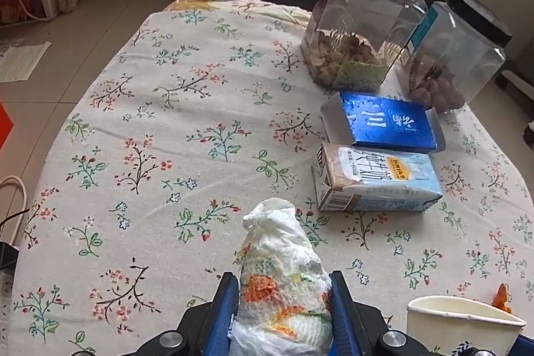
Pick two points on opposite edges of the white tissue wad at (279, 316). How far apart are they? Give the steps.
Actual span ~ 3.2 cm
Opposite edges: (238, 312), (331, 323)
Apparent span = sqrt((331 - 238)**2 + (323 - 312)**2) = 94 px
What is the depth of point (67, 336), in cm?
17.3
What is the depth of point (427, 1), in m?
0.463
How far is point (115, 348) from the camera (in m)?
0.180
